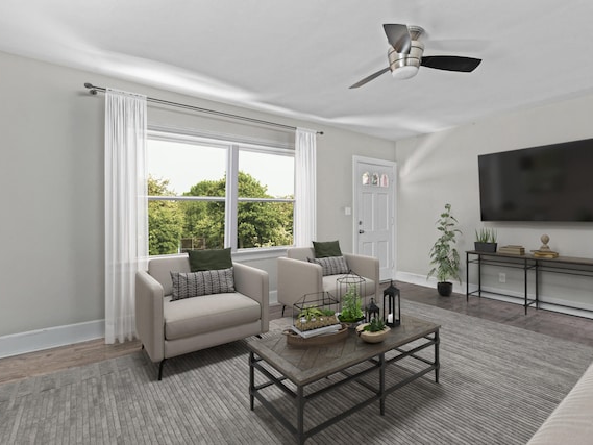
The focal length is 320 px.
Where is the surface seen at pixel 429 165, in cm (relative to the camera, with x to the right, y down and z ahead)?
(221, -95, 548)

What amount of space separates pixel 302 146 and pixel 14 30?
311 cm

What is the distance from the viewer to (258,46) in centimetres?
264

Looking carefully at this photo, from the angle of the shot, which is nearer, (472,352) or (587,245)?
(472,352)

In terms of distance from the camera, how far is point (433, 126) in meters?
5.08

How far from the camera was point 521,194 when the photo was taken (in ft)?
14.2

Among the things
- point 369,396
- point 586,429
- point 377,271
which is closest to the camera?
point 586,429

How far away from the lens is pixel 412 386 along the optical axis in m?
2.28

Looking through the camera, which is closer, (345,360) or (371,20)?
(345,360)

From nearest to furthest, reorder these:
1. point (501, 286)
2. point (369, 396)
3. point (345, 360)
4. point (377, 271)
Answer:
point (345, 360) → point (369, 396) → point (377, 271) → point (501, 286)

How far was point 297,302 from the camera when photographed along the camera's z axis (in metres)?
3.63

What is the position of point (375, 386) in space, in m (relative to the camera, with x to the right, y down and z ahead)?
(0.55, 1.14, 2.27)

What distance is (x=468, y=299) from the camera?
4.64m

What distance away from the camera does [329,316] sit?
2.13 m

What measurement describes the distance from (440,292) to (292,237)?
2309mm

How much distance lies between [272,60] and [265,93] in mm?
768

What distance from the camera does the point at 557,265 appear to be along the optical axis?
13.5 ft

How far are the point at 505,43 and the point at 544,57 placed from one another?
556 millimetres

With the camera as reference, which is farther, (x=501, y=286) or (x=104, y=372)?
(x=501, y=286)

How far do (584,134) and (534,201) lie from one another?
896 millimetres

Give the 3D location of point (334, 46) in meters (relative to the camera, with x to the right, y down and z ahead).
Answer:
(0.30, -1.43, 2.65)

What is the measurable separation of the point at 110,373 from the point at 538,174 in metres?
5.06

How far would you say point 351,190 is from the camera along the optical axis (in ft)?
17.3
